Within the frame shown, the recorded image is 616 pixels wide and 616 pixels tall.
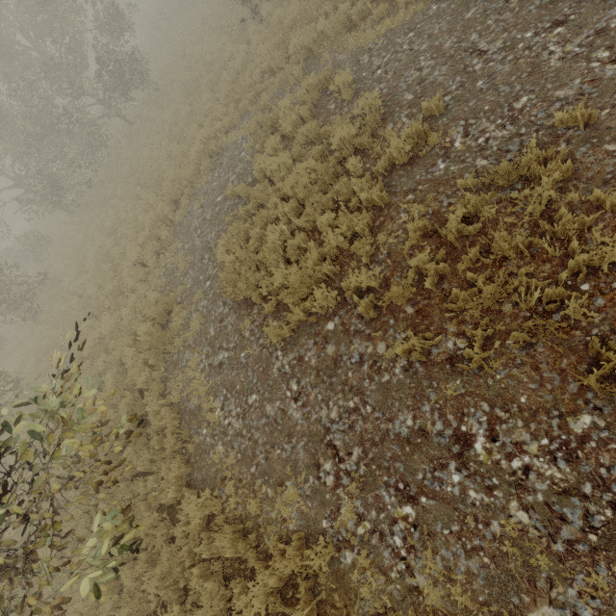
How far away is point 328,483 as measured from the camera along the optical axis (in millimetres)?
4637

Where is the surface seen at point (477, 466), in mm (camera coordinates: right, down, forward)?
(2020, 1883, 3662)

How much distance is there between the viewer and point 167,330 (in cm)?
909

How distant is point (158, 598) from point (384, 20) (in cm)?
1388

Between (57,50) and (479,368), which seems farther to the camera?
(57,50)

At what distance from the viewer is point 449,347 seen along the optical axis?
4344 millimetres

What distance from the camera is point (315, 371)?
5.54 meters

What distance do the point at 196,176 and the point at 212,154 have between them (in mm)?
1058

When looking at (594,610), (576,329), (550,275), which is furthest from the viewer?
(550,275)

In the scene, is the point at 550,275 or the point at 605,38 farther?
the point at 605,38

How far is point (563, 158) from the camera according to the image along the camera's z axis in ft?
13.8

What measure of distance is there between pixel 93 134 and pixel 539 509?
82.8 feet

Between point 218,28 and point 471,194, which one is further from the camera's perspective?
point 218,28

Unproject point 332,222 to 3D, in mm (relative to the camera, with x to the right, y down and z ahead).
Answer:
(517, -1793, 6484)

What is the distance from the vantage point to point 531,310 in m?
3.92

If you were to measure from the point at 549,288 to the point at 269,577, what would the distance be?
5404 mm

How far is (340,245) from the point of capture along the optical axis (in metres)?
5.98

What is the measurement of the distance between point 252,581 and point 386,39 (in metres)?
11.9

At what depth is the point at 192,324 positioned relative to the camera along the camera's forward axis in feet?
26.9

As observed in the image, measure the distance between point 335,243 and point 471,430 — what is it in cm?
371

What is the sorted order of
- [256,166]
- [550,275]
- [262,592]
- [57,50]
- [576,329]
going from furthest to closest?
[57,50], [256,166], [262,592], [550,275], [576,329]

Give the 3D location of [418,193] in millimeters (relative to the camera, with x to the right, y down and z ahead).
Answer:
(2017, -2087, 5637)

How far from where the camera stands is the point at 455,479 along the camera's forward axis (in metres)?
3.74
